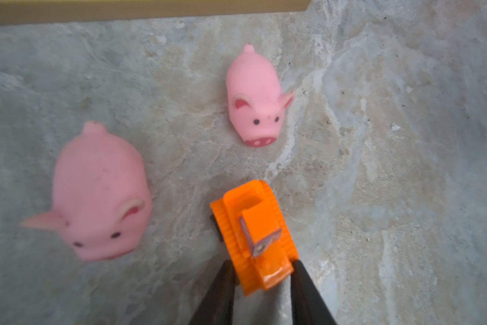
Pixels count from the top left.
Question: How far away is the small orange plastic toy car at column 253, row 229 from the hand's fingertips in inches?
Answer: Approx. 1.2 inches.

